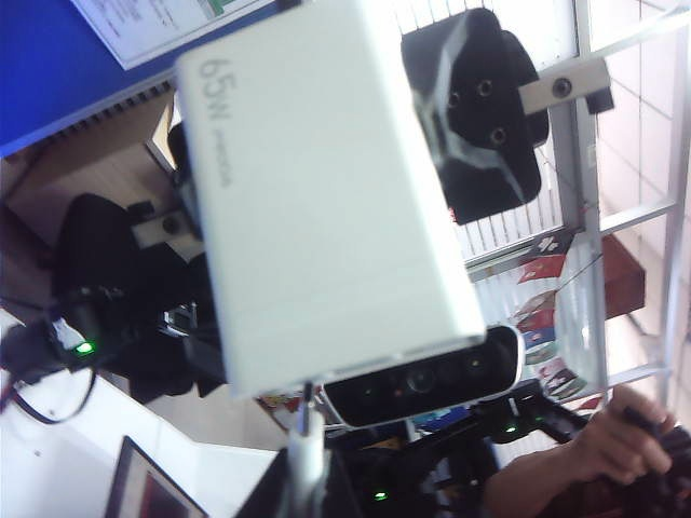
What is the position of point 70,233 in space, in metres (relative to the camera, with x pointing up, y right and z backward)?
(0.068, -0.718, -1.246)

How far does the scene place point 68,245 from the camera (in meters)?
1.22

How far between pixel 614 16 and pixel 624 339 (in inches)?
89.72

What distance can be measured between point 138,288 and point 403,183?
20.89 inches

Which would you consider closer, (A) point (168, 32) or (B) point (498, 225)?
(A) point (168, 32)

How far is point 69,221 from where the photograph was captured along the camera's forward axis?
127.1 cm

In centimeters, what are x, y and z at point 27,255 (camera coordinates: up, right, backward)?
(1.7, -104.0, -156.6)

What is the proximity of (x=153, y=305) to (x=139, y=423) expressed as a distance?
249mm

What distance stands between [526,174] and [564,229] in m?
2.54

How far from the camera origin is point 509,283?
2.71 meters

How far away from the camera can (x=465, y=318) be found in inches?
3.08

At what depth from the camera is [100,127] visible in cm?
157.2

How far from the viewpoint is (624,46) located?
1894 millimetres

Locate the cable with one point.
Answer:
(308, 442)

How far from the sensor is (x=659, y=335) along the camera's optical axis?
3.55m

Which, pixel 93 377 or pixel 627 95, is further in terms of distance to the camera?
pixel 627 95

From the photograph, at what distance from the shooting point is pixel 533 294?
2.80 metres

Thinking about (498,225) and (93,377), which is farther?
(498,225)
